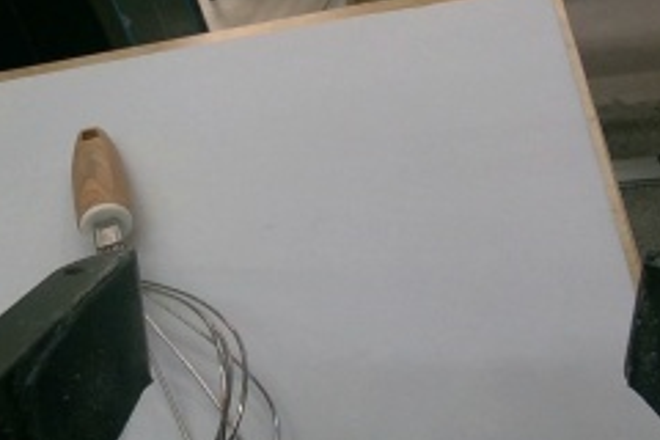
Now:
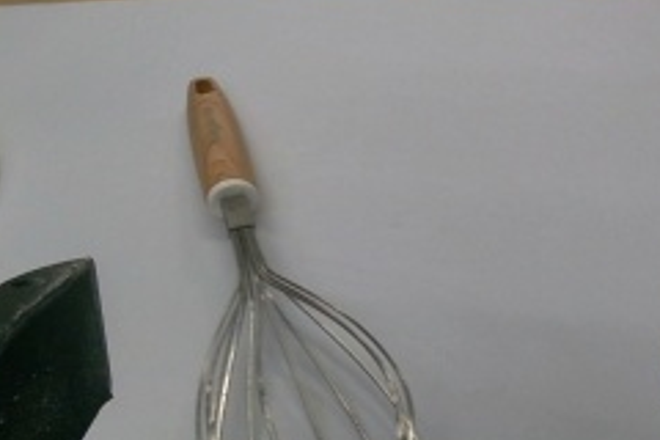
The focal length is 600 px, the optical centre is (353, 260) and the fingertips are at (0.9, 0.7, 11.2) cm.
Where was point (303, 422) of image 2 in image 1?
[169, 417]
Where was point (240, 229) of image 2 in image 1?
[109, 247]
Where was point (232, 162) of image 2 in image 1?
[105, 191]
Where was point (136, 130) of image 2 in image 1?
[26, 185]
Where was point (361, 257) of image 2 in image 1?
[233, 258]
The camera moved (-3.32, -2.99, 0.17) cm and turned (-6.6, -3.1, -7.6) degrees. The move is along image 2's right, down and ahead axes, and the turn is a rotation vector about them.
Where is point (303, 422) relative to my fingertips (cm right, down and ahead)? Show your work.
In image 1: (169, 417)
Lens distortion: small
With the camera's turn undone = (169, 417) rotated by (6.6, 3.1, 7.6) degrees = (193, 321)
Disparity in x = 193 - 303 = -110 px
Pixels from centre = 193 - 353 = -160 px
Depth = (focal length · move right - pixels from centre · move ahead) / disparity = (600 · (-3.32) - (-160) · 0.17) / (-110) = (-1992 - (-27.2)) / (-110) = -1964.8 / (-110) = 17.9 cm
Right of the camera = (x - centre x) · depth / focal length = (303 - 353) · 17.9 / 600 = -1.5 cm
Down from the camera = (y - centre y) · depth / focal length = (422 - 260) · 17.9 / 600 = 4.8 cm
From the fingertips = (right, down, depth) - fingertips = (-1.5, 4.8, 17.9) - (0.9, 0.7, 11.2) = (-2.4, 4.1, 6.7) cm
Between the fingers? no
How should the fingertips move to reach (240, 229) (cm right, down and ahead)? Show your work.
In image 1: (109, 247)
Lens distortion: small
With the camera's turn undone = (109, 247) rotated by (6.6, 3.1, 7.6) degrees = (152, 149)
Disparity in x = 152 - 240 = -88 px
Pixels from centre = 152 - 353 = -201 px
Depth = (focal length · move right - pixels from centre · move ahead) / disparity = (600 · (-3.32) - (-201) · 0.17) / (-88) = (-1992 - (-34.17)) / (-88) = -1957.83 / (-88) = 22.2 cm
Right of the camera = (x - centre x) · depth / focal length = (240 - 353) · 22.2 / 600 = -4.2 cm
Down from the camera = (y - centre y) · depth / focal length = (229 - 260) · 22.2 / 600 = -1.1 cm
From the fingertips = (right, down, depth) - fingertips = (-4.2, -1.1, 22.2) - (0.9, 0.7, 11.2) = (-5.1, -1.8, 11.0) cm
Between the fingers? no
